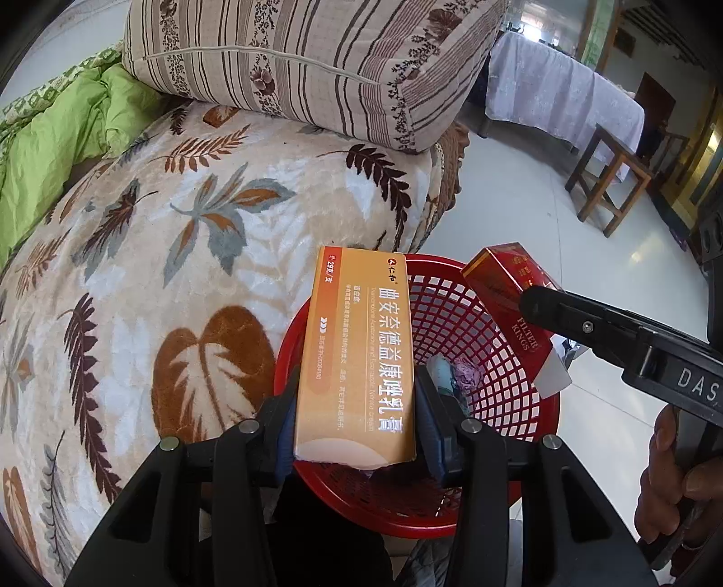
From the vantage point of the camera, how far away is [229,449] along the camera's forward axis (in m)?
0.064

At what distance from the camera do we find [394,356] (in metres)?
0.110

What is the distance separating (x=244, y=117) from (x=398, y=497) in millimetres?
605

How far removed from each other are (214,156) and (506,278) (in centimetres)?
39.7

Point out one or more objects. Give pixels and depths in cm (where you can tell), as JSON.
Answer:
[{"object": "red mesh basket", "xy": [475, 324]}, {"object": "striped cushion", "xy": [316, 58]}, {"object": "wooden stool", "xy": [605, 180]}, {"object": "green quilt", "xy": [54, 136]}, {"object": "leaf-pattern blanket", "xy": [180, 253], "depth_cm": 21.5}, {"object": "orange medicine box", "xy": [359, 356], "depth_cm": 10.8}]

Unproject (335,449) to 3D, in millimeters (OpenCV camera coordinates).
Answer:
(-8, 51, 86)

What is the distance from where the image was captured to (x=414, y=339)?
1.002 feet

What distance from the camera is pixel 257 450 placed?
69 millimetres

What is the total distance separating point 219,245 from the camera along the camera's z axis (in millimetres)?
223

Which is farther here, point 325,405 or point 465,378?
point 465,378

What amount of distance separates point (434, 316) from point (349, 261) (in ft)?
0.514

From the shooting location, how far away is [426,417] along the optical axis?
0.086 meters

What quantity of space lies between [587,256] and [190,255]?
1.375 meters

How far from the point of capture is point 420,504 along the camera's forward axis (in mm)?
161

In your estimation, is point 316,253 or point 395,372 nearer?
point 395,372

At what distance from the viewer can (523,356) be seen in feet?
0.416

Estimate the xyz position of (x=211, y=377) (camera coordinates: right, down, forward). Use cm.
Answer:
(-10.5, 5.4, 16.9)

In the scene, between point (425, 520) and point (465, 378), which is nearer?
point (425, 520)
